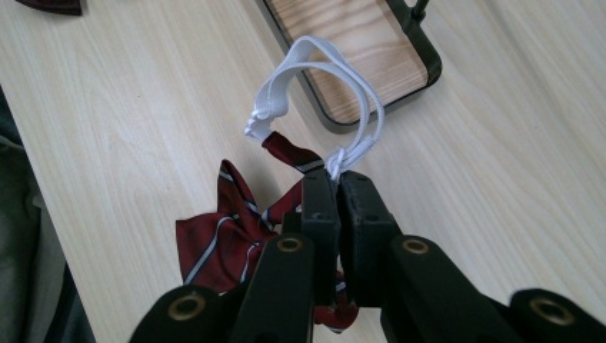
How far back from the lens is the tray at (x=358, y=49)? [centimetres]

26

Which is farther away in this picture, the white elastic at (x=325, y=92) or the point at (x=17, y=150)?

point at (x=17, y=150)

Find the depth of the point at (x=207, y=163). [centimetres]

25

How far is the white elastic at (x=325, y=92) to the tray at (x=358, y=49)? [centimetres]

5

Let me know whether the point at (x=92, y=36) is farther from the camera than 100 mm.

yes

